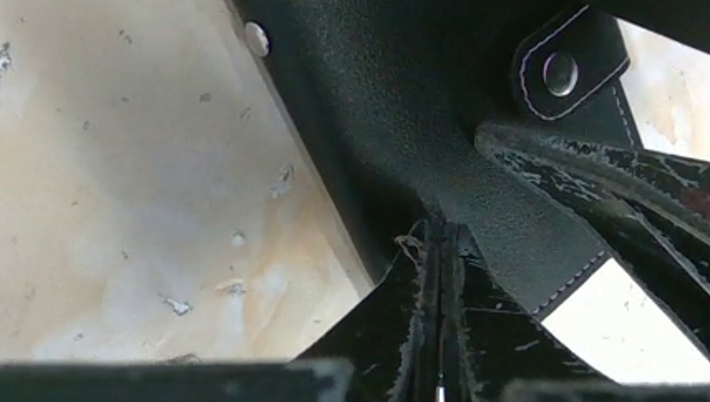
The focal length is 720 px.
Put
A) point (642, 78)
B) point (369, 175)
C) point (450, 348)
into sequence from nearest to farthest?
point (450, 348), point (369, 175), point (642, 78)

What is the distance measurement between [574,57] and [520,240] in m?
0.045

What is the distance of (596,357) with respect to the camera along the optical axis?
20.5 centimetres

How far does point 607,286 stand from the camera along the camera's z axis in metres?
0.202

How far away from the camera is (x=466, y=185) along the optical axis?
0.160 m

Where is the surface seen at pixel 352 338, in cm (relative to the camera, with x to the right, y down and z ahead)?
(0.0, 1.7, 9.0)

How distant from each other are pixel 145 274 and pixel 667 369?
166 mm

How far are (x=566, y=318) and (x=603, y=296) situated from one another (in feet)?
0.048

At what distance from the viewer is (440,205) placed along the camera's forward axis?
159mm

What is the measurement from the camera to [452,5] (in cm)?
15.0

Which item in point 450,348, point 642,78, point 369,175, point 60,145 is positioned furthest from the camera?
point 642,78

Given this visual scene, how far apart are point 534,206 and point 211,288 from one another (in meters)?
0.077

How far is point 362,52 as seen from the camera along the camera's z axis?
0.144 metres

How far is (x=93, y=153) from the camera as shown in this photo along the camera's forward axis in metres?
0.132

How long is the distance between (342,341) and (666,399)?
6.0 centimetres

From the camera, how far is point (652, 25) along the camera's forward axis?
151 mm

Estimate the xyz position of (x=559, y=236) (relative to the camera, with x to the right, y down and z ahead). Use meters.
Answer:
(0.051, 0.009, 0.175)

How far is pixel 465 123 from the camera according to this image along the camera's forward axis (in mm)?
157

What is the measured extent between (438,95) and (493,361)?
0.083 m

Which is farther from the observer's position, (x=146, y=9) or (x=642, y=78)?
(x=642, y=78)

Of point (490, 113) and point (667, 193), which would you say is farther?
point (490, 113)

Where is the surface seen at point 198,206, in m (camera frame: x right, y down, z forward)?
(-0.029, 0.001, 0.142)
